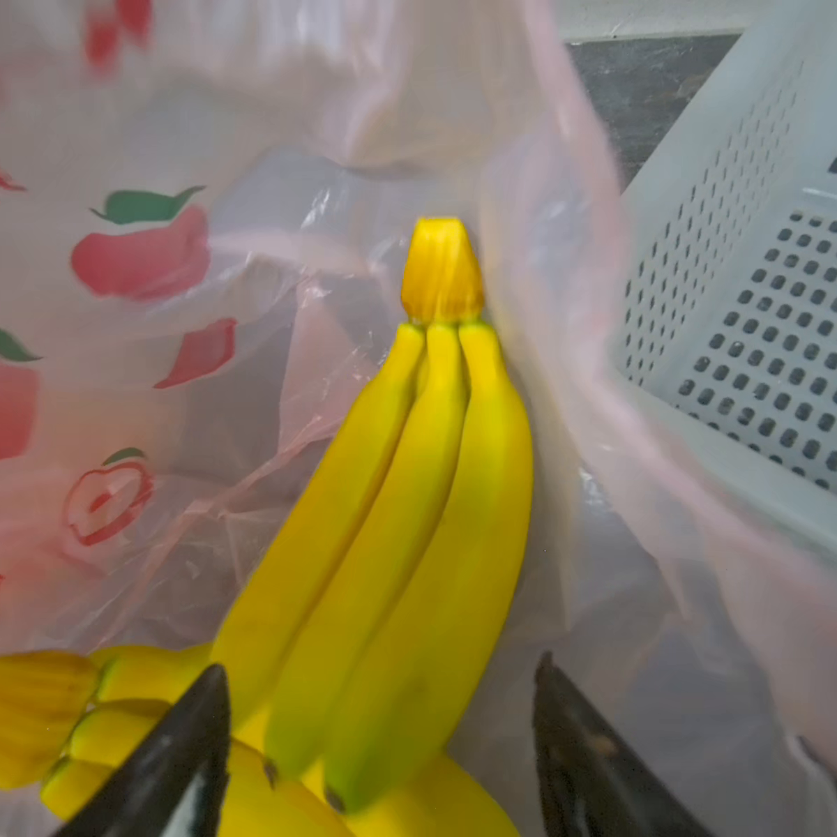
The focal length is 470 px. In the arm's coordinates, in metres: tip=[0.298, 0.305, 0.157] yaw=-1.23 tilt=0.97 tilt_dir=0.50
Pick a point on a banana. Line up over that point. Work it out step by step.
Banana: at (395, 509)
Going straight down, the gripper lands at: (460, 688)
Gap right in the image ≈ -0.012 m
Gap up in the image ≈ 0.053 m
Image right, in the arm's axes = (cos(yaw), sin(yaw)) = (cos(-1.23), sin(-1.23)) = (0.334, -0.942)
Image up, in the arm's axes = (-sin(yaw), cos(yaw)) = (0.942, 0.334)
Move = gap right · image right + gap up · image up = -0.012 · (0.334, -0.942) + 0.053 · (0.942, 0.334) = (0.046, 0.029) m
Target = tip + move = (0.298, 0.305) + (0.046, 0.029) = (0.344, 0.334) m
Distance to move = √(0.046² + 0.029²) = 0.054 m
Lined up already (within 0.02 m)? 0.054 ≥ 0.02, so no
